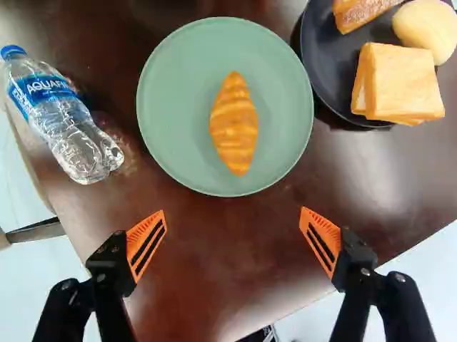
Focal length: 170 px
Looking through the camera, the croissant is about 21.8 cm away.
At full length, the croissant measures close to 13.8 cm.
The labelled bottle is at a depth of 19.4 cm.
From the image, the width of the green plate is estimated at 25.6 cm.
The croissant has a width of 6.5 cm.
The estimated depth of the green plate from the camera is 24.7 cm.
